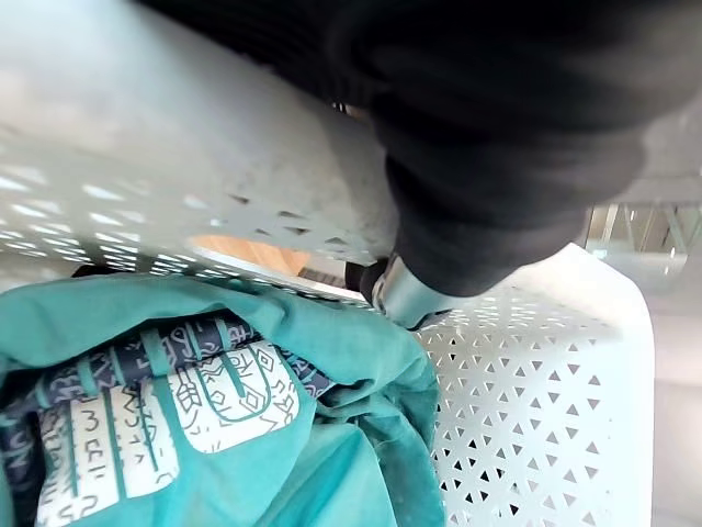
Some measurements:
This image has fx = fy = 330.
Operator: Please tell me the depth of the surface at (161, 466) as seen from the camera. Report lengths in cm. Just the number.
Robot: 10.6
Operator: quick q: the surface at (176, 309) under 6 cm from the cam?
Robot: No.
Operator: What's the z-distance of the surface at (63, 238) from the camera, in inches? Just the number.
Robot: 4.0
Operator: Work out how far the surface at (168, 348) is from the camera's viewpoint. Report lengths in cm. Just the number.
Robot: 11.6
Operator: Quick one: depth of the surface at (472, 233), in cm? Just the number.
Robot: 6.3
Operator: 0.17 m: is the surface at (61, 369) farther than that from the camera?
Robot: No.
